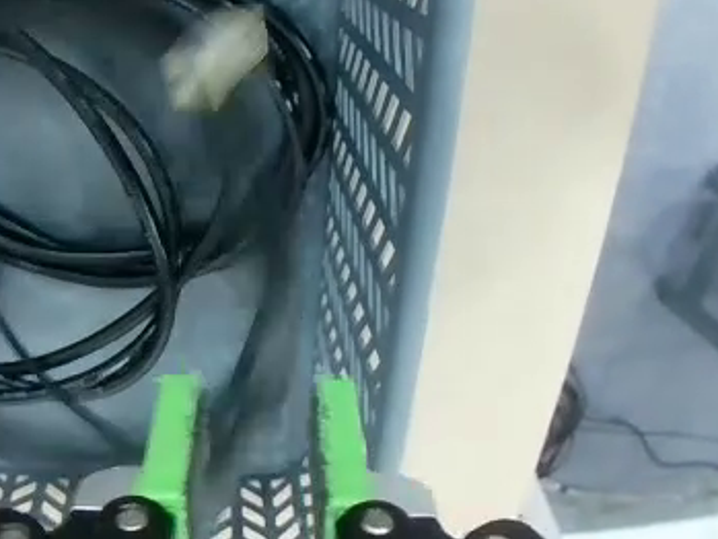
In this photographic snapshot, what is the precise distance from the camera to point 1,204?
0.917 feet

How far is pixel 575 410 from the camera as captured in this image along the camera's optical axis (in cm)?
156.2

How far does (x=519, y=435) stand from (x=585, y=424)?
4.269ft

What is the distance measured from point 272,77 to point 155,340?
10.7 centimetres

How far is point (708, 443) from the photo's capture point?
5.507 ft

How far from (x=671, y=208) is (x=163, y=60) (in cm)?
126.1

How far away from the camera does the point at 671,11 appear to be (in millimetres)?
1141

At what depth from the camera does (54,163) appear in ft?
0.900

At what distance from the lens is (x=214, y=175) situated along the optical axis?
0.938 feet

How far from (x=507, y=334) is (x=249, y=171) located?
0.145 m

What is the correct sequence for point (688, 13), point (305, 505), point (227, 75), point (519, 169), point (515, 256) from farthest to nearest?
point (688, 13) → point (305, 505) → point (515, 256) → point (519, 169) → point (227, 75)

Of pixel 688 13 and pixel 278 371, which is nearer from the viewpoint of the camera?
pixel 278 371

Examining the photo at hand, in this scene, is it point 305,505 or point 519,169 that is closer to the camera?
point 519,169

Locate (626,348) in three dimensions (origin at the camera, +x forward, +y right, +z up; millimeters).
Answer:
(1491, 555, -168)

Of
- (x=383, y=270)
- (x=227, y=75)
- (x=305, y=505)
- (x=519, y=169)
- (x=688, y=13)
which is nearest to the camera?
(x=383, y=270)

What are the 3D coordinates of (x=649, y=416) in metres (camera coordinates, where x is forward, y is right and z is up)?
(1.602, 0.658, -0.338)

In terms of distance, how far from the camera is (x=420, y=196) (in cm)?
17.2

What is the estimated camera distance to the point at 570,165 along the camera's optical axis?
30.8 cm

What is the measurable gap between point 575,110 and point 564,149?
0.017 meters

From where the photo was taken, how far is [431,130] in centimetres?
16.3

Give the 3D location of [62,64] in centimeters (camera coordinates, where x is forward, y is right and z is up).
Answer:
(24.1, -10.3, 7.1)

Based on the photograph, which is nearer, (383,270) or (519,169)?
(383,270)
